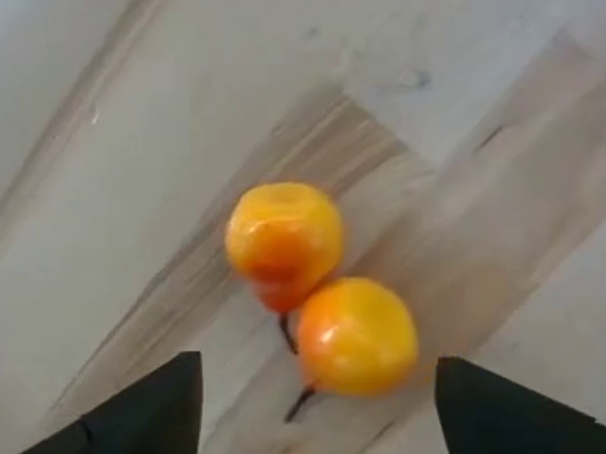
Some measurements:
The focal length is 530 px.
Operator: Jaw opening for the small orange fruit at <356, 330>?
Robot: 0.029 m
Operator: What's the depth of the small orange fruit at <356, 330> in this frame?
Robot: 0.128 m
